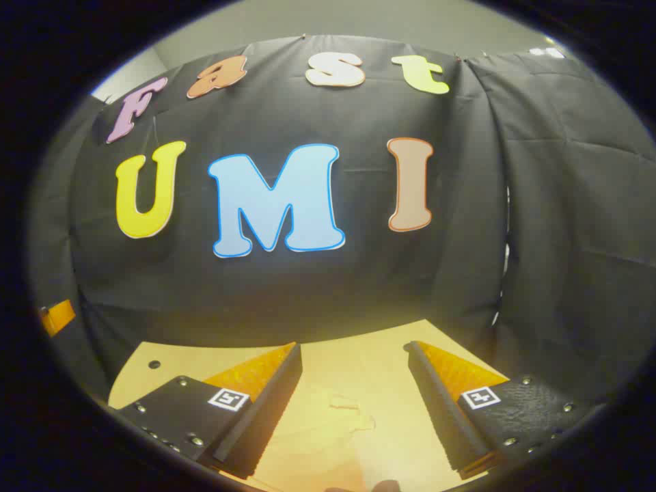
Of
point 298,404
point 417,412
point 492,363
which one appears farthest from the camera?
point 492,363

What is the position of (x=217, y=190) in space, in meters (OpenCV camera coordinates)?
(-0.307, -0.170, 0.532)

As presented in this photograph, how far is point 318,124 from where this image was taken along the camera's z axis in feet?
1.72

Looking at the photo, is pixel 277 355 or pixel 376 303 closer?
pixel 277 355

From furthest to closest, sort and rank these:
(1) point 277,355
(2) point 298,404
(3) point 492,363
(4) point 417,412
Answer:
(3) point 492,363, (2) point 298,404, (4) point 417,412, (1) point 277,355

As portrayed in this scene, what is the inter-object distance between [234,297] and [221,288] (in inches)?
1.95

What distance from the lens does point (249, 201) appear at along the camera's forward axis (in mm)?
551

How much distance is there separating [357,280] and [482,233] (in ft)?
1.44

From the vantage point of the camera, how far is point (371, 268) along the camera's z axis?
633 millimetres

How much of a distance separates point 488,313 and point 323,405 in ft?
2.05

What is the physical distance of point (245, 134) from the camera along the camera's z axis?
1.667ft

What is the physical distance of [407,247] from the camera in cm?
63.0

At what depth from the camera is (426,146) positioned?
1.833 ft

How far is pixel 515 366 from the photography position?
37.1 centimetres

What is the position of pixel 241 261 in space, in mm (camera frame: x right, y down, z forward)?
(-244, 47, 581)

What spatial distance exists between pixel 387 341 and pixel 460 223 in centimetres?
49.0

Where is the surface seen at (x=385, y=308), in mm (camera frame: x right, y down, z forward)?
(186, 234, 672)

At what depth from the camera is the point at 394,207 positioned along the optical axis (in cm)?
59.7

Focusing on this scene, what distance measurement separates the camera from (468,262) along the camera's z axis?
23.57 inches

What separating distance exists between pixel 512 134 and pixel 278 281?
36.77 inches

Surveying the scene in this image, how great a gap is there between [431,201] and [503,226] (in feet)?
0.87

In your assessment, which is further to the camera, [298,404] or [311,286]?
[311,286]
